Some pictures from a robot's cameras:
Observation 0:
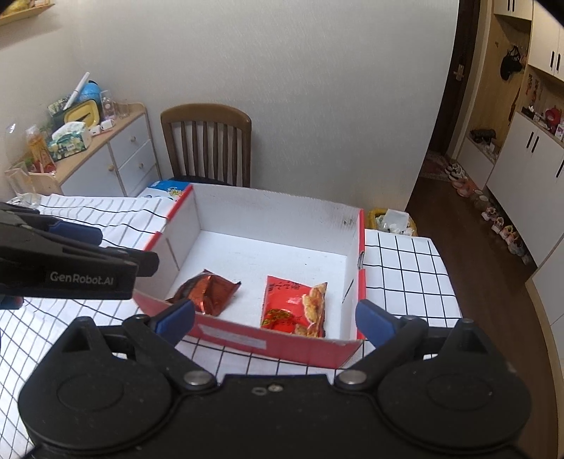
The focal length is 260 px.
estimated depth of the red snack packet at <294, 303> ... 318mm
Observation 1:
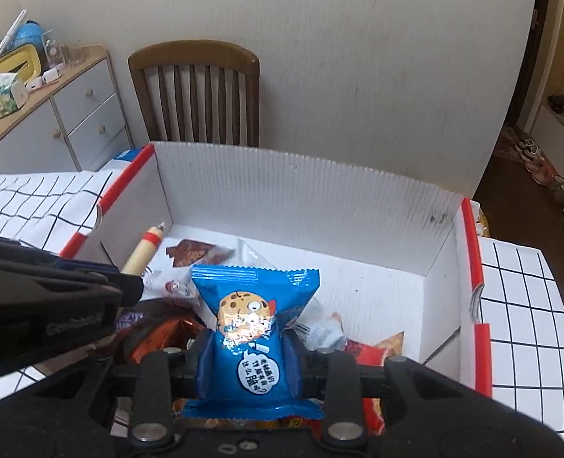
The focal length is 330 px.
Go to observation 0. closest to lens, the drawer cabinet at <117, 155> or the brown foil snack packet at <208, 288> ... the brown foil snack packet
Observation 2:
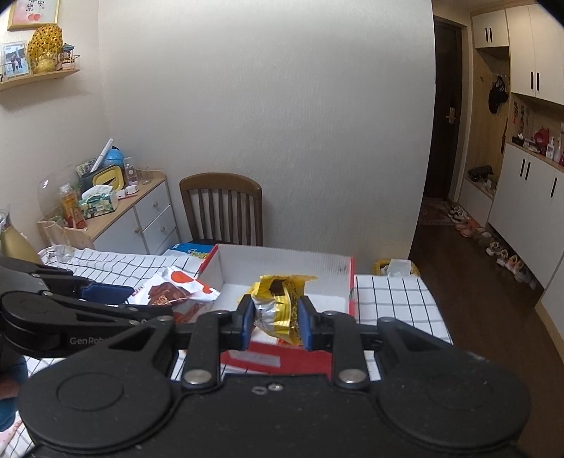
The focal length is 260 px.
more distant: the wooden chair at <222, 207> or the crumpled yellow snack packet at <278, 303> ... the wooden chair
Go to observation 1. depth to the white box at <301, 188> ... 278mm
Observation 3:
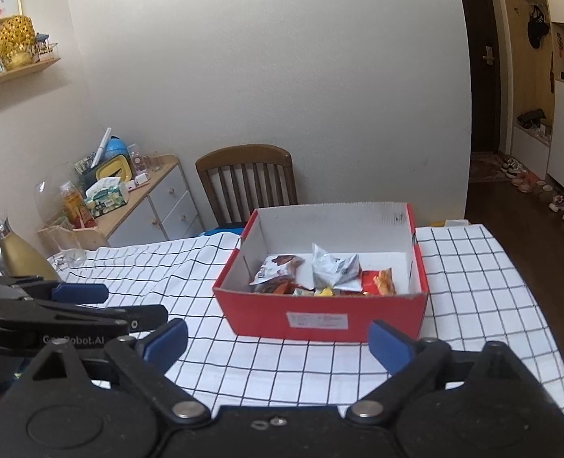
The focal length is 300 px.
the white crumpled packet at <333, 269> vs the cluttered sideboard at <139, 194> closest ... the white crumpled packet
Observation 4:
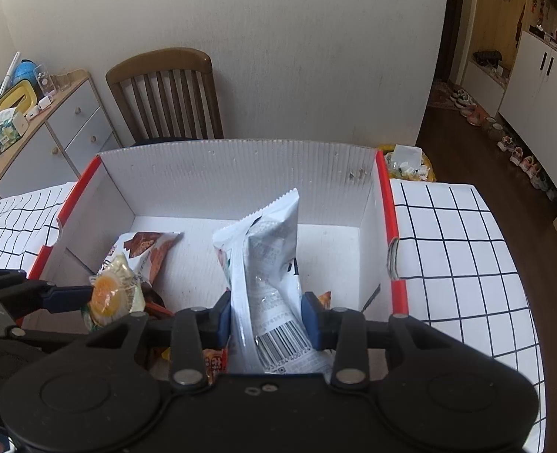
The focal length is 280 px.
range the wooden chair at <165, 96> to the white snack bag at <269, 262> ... 964mm
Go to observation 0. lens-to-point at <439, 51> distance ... 670mm
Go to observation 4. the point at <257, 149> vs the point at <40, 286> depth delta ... 100mm
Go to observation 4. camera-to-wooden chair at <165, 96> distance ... 867mm
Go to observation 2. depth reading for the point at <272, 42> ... 855mm
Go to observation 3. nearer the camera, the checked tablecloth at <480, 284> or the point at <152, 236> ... the checked tablecloth at <480, 284>
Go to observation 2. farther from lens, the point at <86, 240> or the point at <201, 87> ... the point at <201, 87>
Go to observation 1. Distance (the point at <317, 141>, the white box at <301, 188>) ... 826mm
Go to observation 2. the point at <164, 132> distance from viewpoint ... 1112mm
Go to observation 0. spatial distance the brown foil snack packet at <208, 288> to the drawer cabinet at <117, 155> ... 838mm
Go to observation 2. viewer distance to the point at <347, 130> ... 1030mm
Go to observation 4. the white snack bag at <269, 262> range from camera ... 145mm
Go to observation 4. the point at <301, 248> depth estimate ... 282mm
